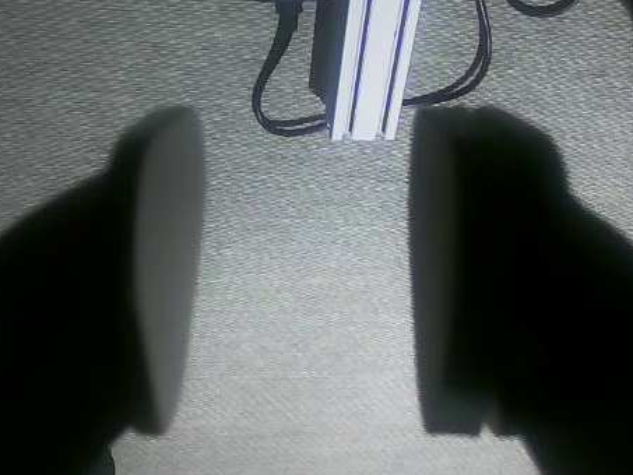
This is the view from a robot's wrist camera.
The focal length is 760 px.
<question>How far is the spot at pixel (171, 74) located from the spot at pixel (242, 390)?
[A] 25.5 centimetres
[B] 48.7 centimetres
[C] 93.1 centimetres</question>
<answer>[B]</answer>
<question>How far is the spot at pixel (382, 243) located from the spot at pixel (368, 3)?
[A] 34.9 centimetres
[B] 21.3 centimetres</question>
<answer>[A]</answer>
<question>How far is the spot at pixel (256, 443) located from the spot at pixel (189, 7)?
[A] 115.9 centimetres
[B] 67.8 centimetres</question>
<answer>[B]</answer>
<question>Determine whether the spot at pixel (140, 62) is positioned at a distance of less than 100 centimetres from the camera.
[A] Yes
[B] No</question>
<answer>[A]</answer>
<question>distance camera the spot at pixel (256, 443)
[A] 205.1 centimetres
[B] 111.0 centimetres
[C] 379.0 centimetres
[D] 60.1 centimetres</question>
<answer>[B]</answer>
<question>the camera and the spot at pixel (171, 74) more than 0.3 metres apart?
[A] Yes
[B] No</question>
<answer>[A]</answer>
